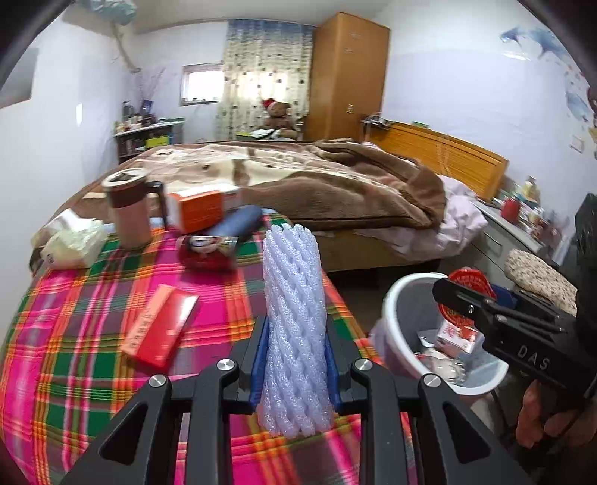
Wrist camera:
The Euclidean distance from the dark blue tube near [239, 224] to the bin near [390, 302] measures 281 mm.
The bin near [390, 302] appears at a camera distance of 305 mm.
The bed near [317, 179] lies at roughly 798 mm from the camera.
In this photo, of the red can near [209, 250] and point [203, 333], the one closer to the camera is point [203, 333].
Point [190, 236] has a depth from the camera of 307 mm.
